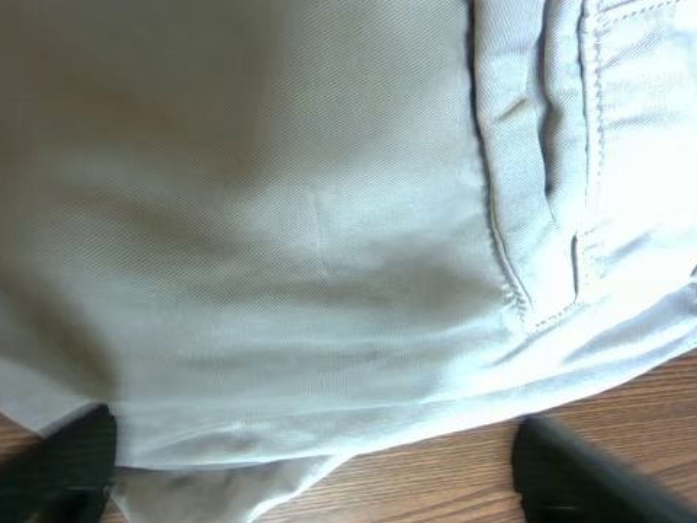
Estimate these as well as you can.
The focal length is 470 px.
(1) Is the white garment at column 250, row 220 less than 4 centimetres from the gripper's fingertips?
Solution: No.
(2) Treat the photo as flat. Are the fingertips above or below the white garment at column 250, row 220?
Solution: Below.
